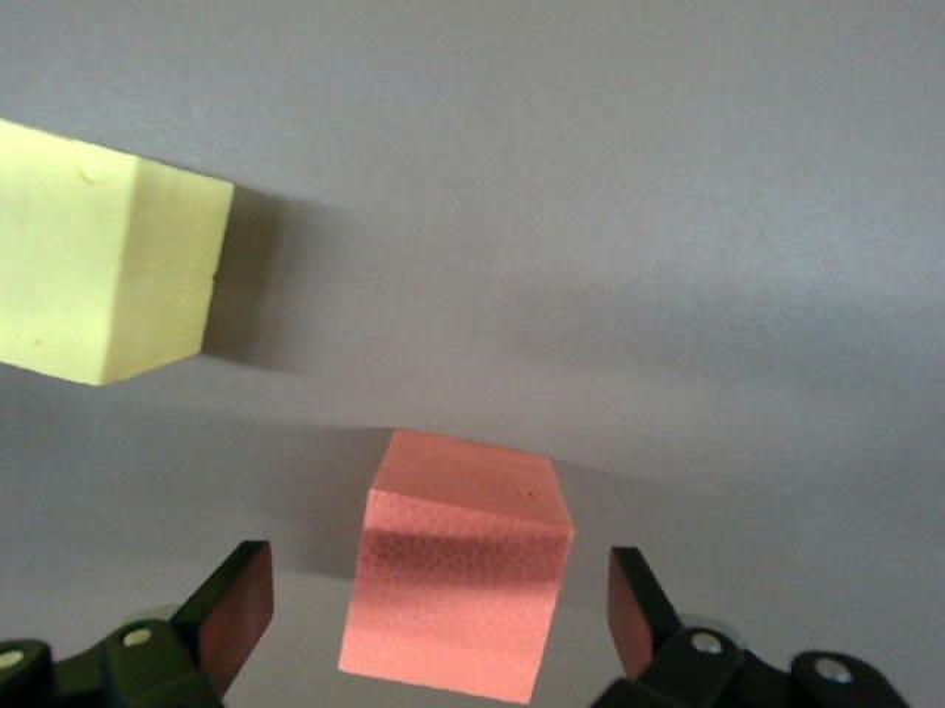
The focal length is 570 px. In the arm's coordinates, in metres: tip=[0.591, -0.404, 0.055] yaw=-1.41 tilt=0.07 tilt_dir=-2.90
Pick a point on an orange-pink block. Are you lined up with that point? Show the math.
Orange-pink block: at (456, 575)
Where the gripper would land: (441, 576)
Error right in the picture ≈ 0.005 m
Error up in the picture ≈ 0.001 m
Picture right, in the arm's axes = (cos(yaw), sin(yaw)) = (cos(-1.41), sin(-1.41)) = (0.160, -0.987)
Picture up, in the arm's axes = (-sin(yaw), cos(yaw)) = (0.987, 0.160)
Move = error right × picture right + error up × picture up = 0.005 × (0.160, -0.987) + 0.001 × (0.987, 0.160) = (0.002, -0.005) m
New position = tip + move = (0.591, -0.404) + (0.002, -0.005) = (0.593, -0.409) m
Distance to move = √(0.002² + (-0.005)²) = 0.005 m
Lined up (within 0.02 m)? 0.005 < 0.02, so yes
